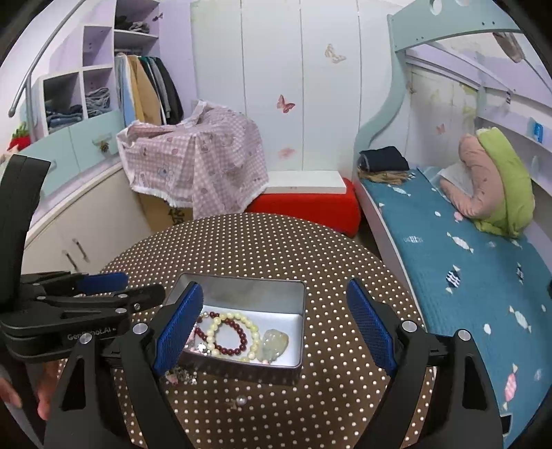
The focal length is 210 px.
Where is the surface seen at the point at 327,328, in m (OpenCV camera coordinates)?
(0.067, 0.120, 0.234)

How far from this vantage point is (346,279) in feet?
0.971

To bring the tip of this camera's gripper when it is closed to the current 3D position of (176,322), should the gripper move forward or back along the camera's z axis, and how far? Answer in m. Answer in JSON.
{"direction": "back", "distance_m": 0.051}

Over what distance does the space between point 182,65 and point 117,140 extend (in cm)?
79.1

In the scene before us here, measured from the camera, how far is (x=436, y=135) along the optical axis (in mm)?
1172

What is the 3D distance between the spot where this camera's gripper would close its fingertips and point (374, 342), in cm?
7.0

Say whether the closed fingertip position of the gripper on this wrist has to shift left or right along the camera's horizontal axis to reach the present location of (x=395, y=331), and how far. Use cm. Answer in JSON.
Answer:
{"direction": "right", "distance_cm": 4.8}

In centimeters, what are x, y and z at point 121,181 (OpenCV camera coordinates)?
(-74.3, -24.0, 84.2)

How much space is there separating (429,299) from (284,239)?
1.810 feet

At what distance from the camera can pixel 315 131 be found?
1379mm

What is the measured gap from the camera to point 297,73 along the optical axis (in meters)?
1.147

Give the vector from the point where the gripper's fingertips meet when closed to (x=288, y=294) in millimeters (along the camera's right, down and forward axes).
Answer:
(17, 35, 100)

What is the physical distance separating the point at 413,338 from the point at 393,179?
4.561ft

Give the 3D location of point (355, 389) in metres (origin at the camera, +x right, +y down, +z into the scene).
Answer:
(0.088, 0.167, 0.166)

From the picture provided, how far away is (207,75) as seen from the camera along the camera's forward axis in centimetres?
117.6

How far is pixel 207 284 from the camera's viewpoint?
0.239 metres

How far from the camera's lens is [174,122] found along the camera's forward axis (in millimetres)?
1197

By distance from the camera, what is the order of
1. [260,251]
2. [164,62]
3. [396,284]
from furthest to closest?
[164,62] > [260,251] > [396,284]

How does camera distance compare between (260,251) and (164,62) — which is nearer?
(260,251)

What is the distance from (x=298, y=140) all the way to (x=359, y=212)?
663 millimetres

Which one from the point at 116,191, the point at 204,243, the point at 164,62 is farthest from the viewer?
the point at 164,62

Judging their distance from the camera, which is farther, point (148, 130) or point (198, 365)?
point (148, 130)

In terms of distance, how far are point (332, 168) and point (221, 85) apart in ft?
3.378

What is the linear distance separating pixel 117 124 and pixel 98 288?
1132 mm

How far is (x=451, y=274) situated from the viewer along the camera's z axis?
583 millimetres

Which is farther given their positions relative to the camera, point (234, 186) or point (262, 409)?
point (234, 186)

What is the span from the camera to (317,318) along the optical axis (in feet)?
0.814
